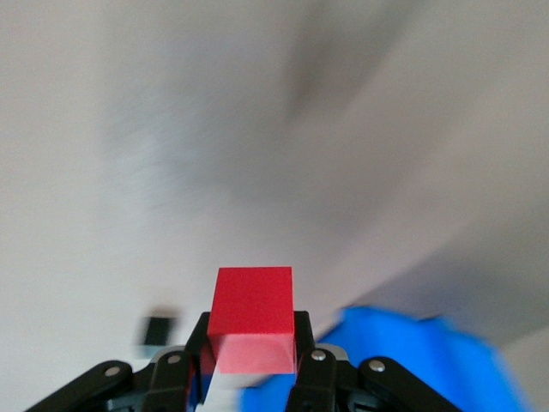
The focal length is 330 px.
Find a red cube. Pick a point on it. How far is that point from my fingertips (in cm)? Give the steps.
Where the fingertips would meet: pixel (254, 328), depth ≈ 16.4 cm
Red cube: pixel (250, 328), depth ≈ 13.4 cm
Ahead = object depth - fingertip depth = 13.4 - 16.4 = -3.0 cm
Right of the fingertips ≈ 0.0 cm
Down from the fingertips ≈ -1.1 cm
Total distance = √(ahead² + right² + down²) = √((-3.0)² + 0.0² + (-1.1)²) = 3.2 cm
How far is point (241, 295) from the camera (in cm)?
14.8
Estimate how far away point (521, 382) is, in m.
0.593
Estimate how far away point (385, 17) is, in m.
0.189
